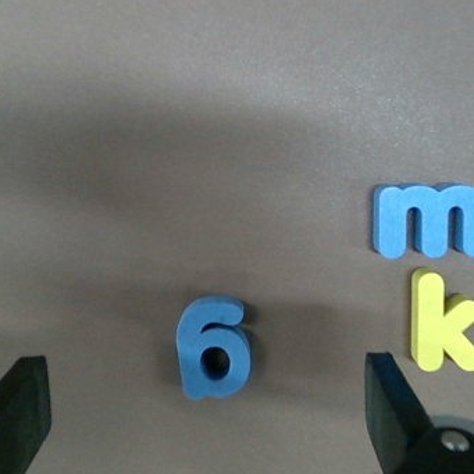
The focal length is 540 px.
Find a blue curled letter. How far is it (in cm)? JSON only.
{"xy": [207, 331], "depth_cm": 17.6}
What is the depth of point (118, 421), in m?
0.18
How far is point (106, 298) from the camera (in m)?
0.18
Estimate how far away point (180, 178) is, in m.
0.18
